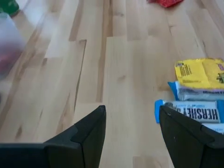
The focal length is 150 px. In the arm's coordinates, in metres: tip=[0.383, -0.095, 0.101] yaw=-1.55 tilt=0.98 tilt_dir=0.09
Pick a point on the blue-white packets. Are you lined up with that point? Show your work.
Blue-white packets: at (197, 112)
Spot straight below the gripper: (136, 148)
Gap right in the picture ≈ 0.085 m
Gap up in the picture ≈ 0.039 m
Picture right, in the arm's axes = (cos(yaw), sin(yaw)) = (cos(-1.55), sin(-1.55)) = (0.021, -1.000)
Picture up, in the arm's axes = (-sin(yaw), cos(yaw)) = (1.000, 0.021)
Move = gap right · picture right + gap up · picture up = 0.085 · (0.021, -1.000) + 0.039 · (1.000, 0.021) = (0.041, -0.084) m
Goal = tip + move = (0.383, -0.095) + (0.041, -0.084) = (0.424, -0.179) m
Distance to move = √(0.041² + (-0.084)²) = 0.093 m
Lined up (within 0.02 m)? 0.093 ≥ 0.02, so no
